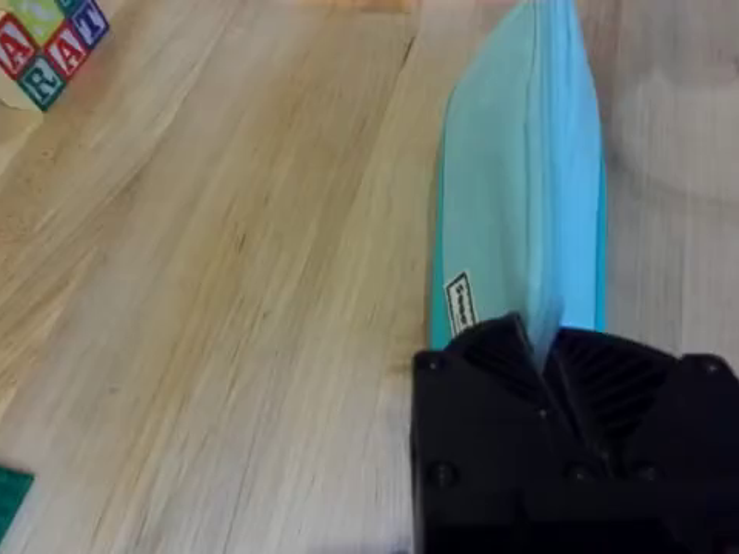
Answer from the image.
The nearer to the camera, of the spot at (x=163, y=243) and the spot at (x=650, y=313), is the spot at (x=650, y=313).
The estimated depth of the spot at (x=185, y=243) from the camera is 329 mm.
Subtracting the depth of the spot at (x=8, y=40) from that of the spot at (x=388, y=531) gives -116 mm.
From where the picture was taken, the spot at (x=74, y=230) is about 345 mm away.
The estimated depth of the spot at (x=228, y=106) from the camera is 375 mm.
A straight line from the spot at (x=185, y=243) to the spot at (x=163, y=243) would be 13 mm long.
